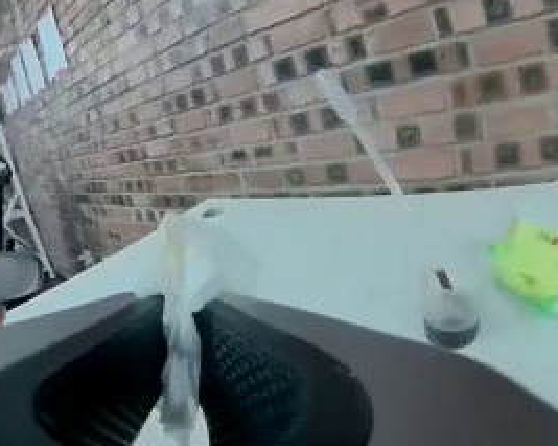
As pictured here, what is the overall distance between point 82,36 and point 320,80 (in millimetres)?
1039

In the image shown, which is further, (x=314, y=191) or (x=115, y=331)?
(x=314, y=191)

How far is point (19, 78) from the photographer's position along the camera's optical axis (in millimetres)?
1236

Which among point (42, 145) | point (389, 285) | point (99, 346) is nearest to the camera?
point (99, 346)

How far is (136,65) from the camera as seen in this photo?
0.80 meters

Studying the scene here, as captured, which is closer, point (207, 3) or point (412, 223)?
point (412, 223)

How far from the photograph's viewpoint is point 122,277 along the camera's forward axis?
1.766 ft

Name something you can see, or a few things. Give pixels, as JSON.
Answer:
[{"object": "white tissue", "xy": [187, 273]}]

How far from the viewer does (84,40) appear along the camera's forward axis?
85.2 centimetres

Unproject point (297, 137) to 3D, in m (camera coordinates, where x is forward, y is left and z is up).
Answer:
(0.681, -0.046, 0.182)

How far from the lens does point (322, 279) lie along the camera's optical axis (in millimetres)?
460

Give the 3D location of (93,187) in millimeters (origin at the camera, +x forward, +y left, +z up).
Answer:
(1241, 823, 129)

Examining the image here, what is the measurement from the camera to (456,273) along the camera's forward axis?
0.40 m

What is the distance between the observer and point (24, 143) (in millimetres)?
1525

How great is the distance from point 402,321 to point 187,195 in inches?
28.94

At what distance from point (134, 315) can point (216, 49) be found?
72.7 centimetres

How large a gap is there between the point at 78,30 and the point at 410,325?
128.0 centimetres

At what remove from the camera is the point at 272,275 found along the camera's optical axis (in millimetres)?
491
